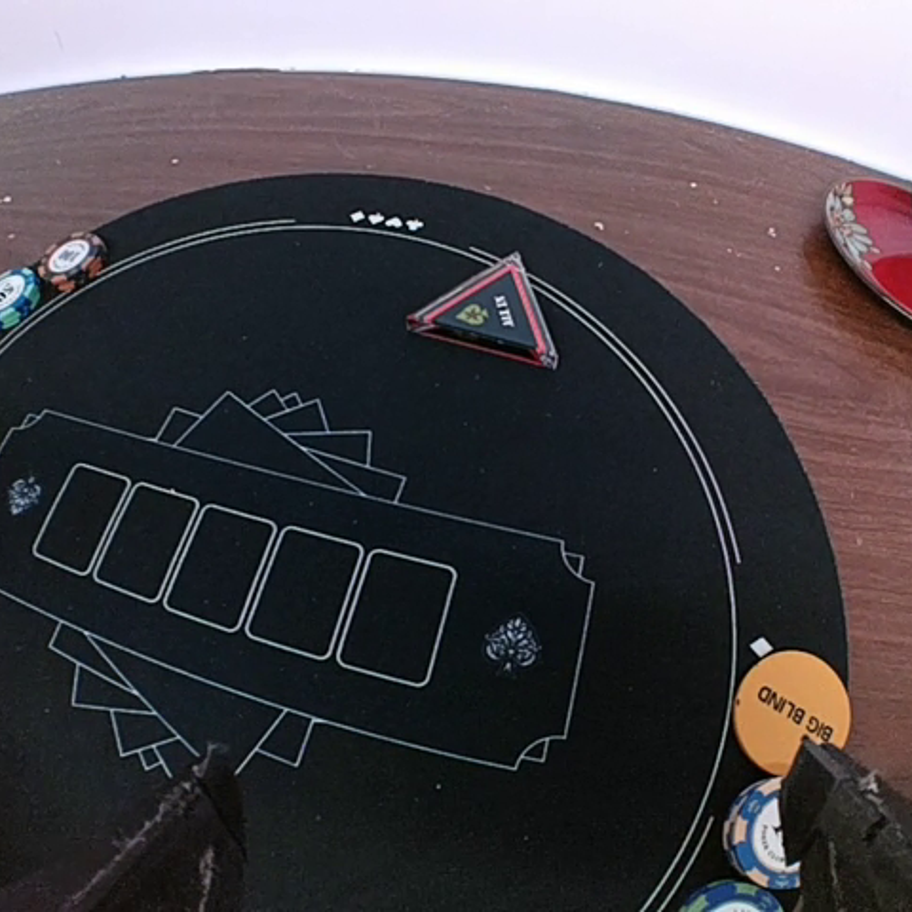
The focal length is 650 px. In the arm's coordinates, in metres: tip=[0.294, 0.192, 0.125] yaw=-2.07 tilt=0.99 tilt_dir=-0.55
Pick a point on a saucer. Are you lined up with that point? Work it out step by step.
Saucer: pixel (869, 213)
Where the gripper would land if it went straight down: (495, 809)
Error right in the image: about 0.252 m
Error up in the image: about 0.331 m
Image right, in the arm's axes = (cos(yaw), sin(yaw)) = (cos(-2.07), sin(-2.07)) = (-0.479, -0.878)
Image up, in the arm's axes = (-sin(yaw), cos(yaw)) = (0.878, -0.479)
Move = error right * image right + error up * image up = 0.252 * (-0.479, -0.878) + 0.331 * (0.878, -0.479) = (0.170, -0.380) m
Goal = tip + move = (0.294, 0.192) + (0.170, -0.380) = (0.464, -0.188) m
Length of the move = sqrt(0.170^2 + (-0.380)^2) = 0.416 m
Lined up (within 0.02 m)? 0.416 >= 0.02, so no
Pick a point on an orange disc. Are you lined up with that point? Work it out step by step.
Orange disc: pixel (793, 698)
Where the gripper would land if it went straight down: (495, 809)
Error right in the image: about 0.109 m
Error up in the image: about 0.032 m
Image right, in the arm's axes = (cos(yaw), sin(yaw)) = (cos(-2.07), sin(-2.07)) = (-0.479, -0.878)
Image up, in the arm's axes = (-sin(yaw), cos(yaw)) = (0.878, -0.479)
Move = error right * image right + error up * image up = 0.109 * (-0.479, -0.878) + 0.032 * (0.878, -0.479) = (-0.024, -0.111) m
Goal = tip + move = (0.294, 0.192) + (-0.024, -0.111) = (0.270, 0.081) m
Length of the move = sqrt((-0.024)^2 + (-0.111)^2) = 0.114 m
Lined up (within 0.02 m)? 0.114 >= 0.02, so no
